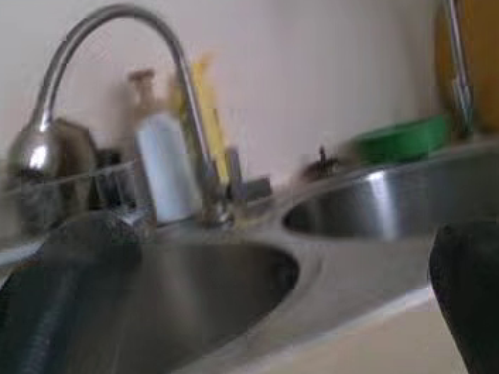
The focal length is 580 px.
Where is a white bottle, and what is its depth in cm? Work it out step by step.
Location: (157, 130)
Endpoints: (138, 150), (183, 139)
Size in the image = √((183 - 138)² + (150 - 139)²) = 46 px
Real size ≈ 5.5 cm
Depth = focal length · real size / size in the image = 580 · 5.5 / 46 = 69.3 cm
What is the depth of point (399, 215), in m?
0.728
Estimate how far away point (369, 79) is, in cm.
87.2
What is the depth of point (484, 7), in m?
0.844
